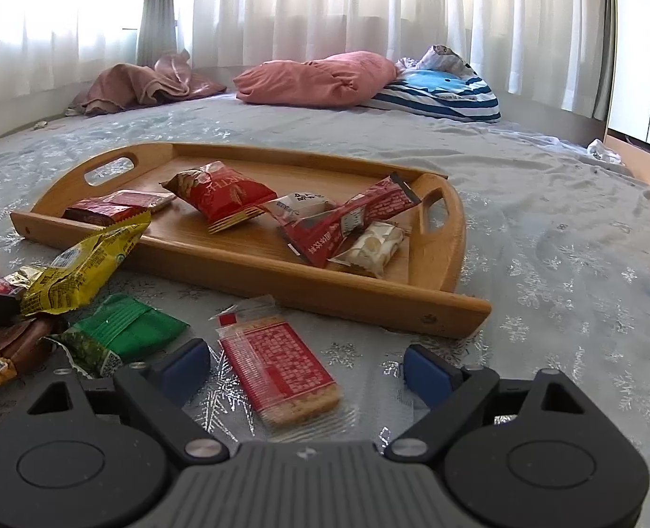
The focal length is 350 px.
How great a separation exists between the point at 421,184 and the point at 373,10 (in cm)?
143.8

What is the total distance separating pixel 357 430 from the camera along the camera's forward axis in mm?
123

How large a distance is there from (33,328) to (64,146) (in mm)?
608

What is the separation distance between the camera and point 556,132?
1312mm

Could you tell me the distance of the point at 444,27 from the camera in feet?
4.12

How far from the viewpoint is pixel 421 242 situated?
0.773 feet

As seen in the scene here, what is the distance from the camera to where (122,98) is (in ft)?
3.44

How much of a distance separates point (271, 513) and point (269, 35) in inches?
71.26

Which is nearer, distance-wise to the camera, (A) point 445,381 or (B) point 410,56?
(A) point 445,381

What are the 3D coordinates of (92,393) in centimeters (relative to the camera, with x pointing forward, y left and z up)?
(7.2, 6.0, -3.4)

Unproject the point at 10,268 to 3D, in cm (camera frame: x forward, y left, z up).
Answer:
(18.5, 23.5, -0.4)

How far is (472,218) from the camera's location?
0.30m

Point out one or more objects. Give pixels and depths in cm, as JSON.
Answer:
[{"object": "brown packet", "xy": [15, 346], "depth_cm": 10.3}, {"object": "red cracker packet", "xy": [279, 370], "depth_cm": 14.1}]

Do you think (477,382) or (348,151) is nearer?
(477,382)

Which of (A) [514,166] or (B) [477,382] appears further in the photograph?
(A) [514,166]

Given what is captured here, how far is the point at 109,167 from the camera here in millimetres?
379

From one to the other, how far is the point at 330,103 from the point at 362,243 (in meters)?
0.90

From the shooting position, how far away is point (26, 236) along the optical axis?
21.9 cm
